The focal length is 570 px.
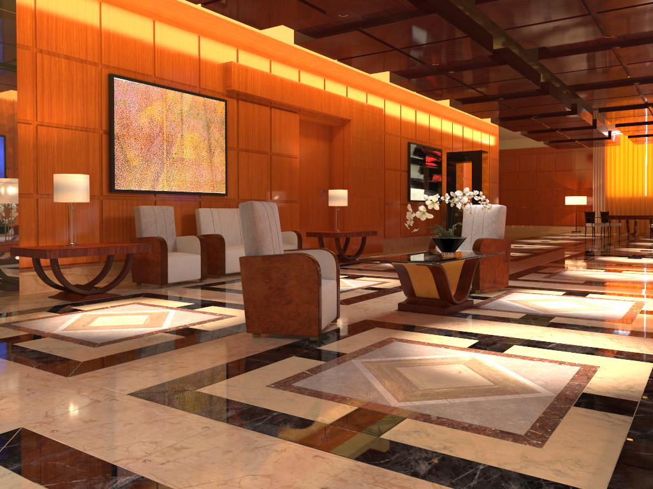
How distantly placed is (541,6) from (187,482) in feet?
21.4

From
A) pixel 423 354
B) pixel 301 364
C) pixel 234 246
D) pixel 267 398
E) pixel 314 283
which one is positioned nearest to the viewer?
pixel 267 398

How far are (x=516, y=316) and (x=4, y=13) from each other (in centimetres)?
586

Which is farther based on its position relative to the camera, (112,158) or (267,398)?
(112,158)

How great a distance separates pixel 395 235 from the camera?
43.4 feet

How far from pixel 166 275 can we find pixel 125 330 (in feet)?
7.71

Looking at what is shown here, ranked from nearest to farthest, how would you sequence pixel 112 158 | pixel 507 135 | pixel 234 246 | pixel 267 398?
pixel 267 398 → pixel 112 158 → pixel 234 246 → pixel 507 135

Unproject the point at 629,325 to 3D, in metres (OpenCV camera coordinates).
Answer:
(2.36, 0.80, 4.39)

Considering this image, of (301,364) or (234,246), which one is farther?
(234,246)

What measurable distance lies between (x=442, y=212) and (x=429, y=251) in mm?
10217

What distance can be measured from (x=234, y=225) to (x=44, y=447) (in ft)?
20.4

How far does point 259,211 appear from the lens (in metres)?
4.07

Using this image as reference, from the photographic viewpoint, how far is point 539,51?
893 centimetres

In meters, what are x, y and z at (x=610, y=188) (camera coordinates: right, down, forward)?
(11.77, -1.40, 23.40)

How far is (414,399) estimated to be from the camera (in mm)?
2657

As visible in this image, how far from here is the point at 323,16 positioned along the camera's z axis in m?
7.19

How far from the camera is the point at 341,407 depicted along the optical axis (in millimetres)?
2548

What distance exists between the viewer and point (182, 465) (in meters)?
1.97

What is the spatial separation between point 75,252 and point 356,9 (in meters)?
4.30

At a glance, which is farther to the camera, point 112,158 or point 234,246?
point 234,246

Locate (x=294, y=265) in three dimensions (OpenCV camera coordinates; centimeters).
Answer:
(-21, 29, 383)

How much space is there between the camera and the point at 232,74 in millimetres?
8514

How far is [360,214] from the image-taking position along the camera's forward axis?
11650 mm
